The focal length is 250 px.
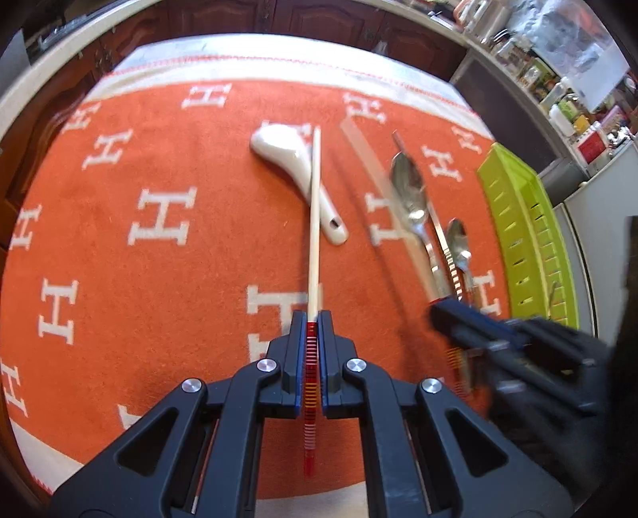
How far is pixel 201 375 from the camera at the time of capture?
0.117 m

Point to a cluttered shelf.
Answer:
(558, 80)

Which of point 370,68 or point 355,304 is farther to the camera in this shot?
point 370,68

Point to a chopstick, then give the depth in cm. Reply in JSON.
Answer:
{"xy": [315, 223], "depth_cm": 15.6}

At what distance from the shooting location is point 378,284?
16.4cm

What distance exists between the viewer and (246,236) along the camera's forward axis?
0.512ft

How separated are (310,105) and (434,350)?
25.4 cm

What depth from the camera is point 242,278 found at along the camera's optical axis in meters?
0.145

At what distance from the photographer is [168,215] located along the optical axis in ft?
0.489

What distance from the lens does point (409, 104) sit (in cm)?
28.1

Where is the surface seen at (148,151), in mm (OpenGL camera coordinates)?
(-141, 85, -164)

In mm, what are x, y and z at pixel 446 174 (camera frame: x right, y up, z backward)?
(148, 84, -233)

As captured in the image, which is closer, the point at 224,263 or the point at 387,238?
the point at 224,263

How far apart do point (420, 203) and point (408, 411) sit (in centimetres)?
16.4

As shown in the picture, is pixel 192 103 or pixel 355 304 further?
pixel 192 103

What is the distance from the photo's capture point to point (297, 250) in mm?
161

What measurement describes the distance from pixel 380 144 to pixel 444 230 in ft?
0.344

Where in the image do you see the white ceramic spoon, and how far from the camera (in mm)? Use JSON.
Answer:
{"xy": [297, 175], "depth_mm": 170}

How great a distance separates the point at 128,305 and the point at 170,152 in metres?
0.126

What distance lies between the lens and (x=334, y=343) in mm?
92
